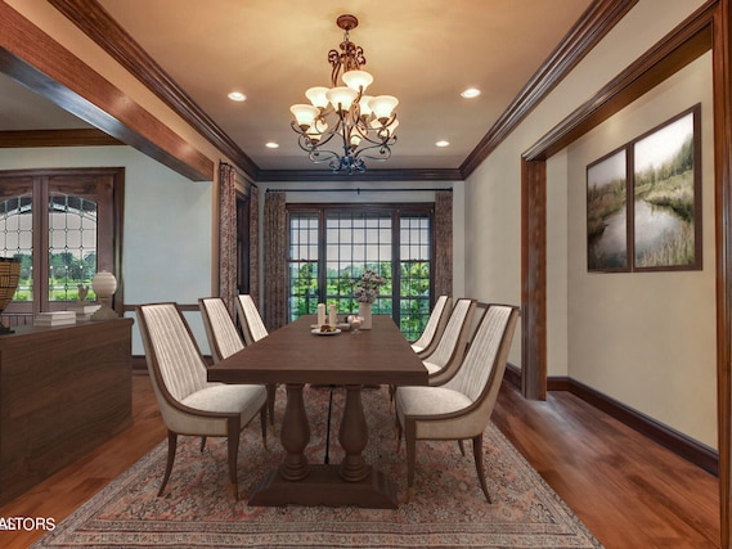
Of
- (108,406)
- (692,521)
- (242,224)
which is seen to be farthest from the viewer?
(242,224)

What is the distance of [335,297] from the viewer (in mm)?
6615

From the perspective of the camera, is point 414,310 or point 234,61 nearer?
point 234,61

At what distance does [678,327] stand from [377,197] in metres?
4.45

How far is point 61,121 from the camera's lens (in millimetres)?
4450

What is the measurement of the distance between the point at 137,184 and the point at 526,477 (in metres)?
4.91

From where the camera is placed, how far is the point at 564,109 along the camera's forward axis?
3.27 meters

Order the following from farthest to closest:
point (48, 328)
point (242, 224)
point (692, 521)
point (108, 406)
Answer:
point (242, 224)
point (108, 406)
point (48, 328)
point (692, 521)

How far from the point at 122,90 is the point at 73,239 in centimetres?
267

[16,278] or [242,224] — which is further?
[242,224]

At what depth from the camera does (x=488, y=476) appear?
94.8 inches

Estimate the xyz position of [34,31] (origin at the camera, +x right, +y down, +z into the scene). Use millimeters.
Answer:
(-1775, -1299, 2195)

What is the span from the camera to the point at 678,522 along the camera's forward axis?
200 centimetres

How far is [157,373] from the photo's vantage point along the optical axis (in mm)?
2073

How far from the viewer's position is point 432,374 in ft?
9.23

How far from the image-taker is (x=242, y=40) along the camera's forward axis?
2897mm

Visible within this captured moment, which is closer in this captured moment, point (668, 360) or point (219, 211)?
point (668, 360)

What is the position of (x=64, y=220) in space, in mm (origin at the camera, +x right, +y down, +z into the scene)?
(-3583, -642, 4897)

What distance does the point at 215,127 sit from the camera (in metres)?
4.56

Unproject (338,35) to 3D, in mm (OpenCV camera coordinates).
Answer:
(-186, -1614, 2845)

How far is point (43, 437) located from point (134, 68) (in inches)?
101

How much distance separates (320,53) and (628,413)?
356cm

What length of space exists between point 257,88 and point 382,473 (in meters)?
3.19
